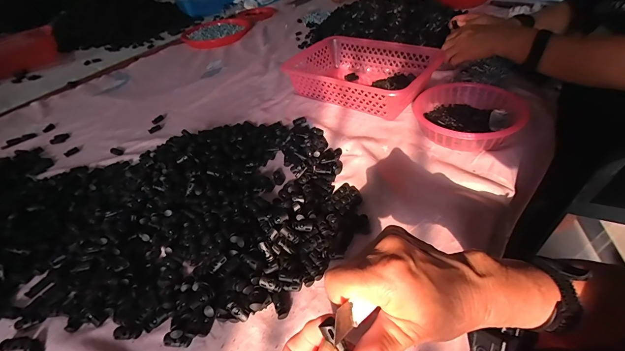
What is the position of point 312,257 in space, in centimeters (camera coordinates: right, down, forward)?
(0.0, 10.3, 37.6)

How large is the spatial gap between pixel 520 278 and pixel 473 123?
1.140 feet

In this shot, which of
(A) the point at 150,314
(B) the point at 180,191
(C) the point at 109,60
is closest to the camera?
(A) the point at 150,314

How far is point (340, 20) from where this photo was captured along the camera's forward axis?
0.861 metres

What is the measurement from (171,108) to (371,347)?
0.704 meters

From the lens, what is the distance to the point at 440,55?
61.2 cm

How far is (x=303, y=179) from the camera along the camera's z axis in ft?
1.581

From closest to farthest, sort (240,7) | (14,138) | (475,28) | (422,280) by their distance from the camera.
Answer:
(422,280)
(475,28)
(14,138)
(240,7)

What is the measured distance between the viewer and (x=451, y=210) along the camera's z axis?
1.351 feet

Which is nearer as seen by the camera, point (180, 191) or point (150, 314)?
point (150, 314)

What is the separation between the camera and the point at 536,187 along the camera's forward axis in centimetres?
53.1

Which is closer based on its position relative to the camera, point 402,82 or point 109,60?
point 402,82

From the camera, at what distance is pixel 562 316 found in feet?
0.765

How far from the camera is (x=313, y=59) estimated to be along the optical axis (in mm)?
728

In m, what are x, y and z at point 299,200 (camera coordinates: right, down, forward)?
(-0.019, 0.037, 0.432)

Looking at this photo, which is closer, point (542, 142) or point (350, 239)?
point (350, 239)

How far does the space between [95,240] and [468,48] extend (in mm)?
746

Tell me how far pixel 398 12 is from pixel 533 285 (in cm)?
79.2

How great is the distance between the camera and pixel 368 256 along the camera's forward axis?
0.213 m

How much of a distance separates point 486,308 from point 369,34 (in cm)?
73.4

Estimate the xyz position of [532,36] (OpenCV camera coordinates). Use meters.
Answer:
(0.411, -0.261, 0.560)

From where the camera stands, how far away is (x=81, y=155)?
2.007 feet

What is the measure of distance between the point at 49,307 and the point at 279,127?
43.1 centimetres
